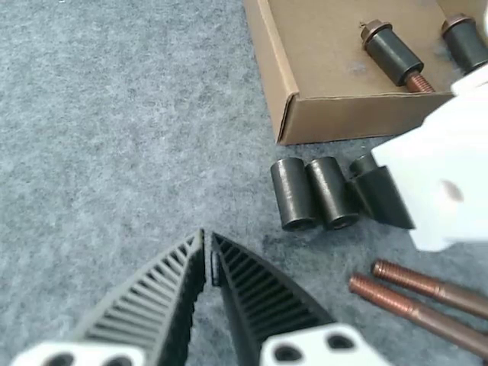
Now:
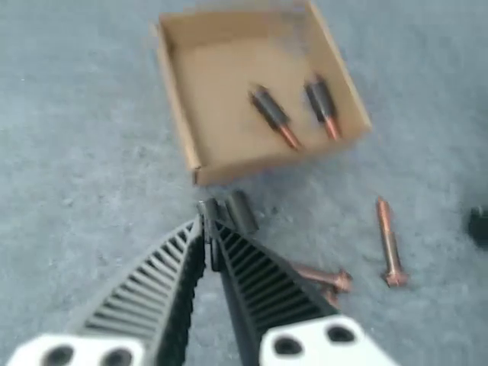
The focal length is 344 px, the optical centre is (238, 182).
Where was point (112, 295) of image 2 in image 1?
on the gripper
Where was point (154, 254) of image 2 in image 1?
on the gripper
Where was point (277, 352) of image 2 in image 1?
on the gripper
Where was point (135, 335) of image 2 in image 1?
on the gripper
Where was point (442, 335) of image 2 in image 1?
out of view
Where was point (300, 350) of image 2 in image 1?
on the gripper
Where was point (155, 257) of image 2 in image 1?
on the gripper
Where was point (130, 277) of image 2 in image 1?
on the gripper
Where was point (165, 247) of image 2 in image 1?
on the gripper
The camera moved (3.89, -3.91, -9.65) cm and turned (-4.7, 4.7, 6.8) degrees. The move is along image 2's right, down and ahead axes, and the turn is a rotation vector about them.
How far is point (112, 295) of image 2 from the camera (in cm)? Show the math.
Match in image 1: it moves with the camera, so can't triangulate
Depth ≈ 9.1 cm
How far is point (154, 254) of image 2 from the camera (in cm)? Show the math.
Match in image 1: it moves with the camera, so can't triangulate
Depth ≈ 10.6 cm
